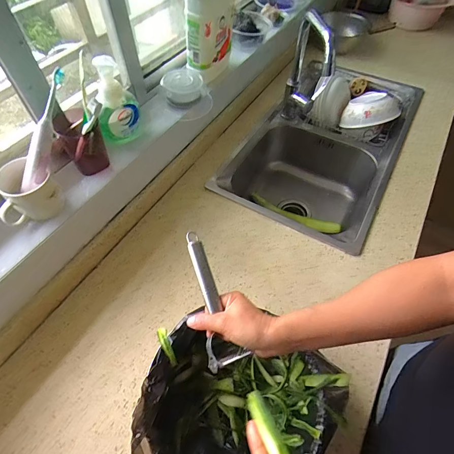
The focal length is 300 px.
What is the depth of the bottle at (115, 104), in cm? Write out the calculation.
Endpoints: (109, 55), (123, 143)
Real size ≈ 17.4 cm
Size in the image = √((123 − 109)² + (143 − 55)²) = 89 px
Depth = focal length × real size / size in the image = 300 × 17.4 / 89 = 58.7 cm
